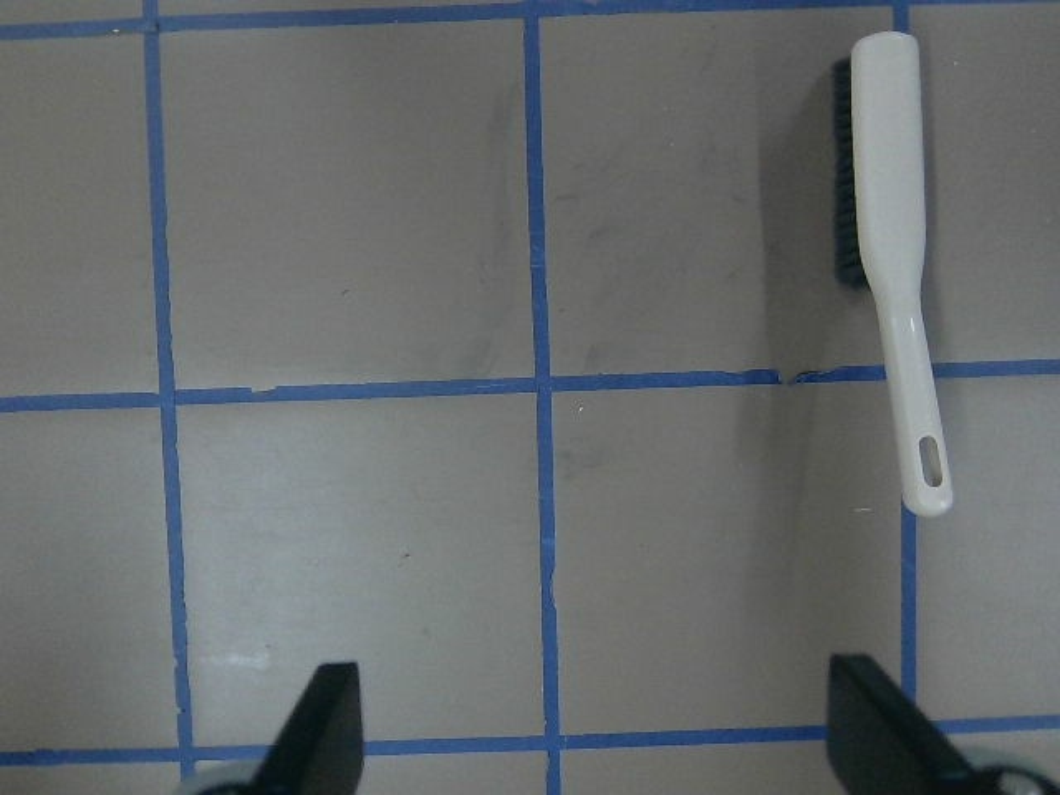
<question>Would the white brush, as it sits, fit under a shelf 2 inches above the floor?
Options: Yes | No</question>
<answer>No</answer>
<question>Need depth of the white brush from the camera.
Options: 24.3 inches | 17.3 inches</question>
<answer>17.3 inches</answer>
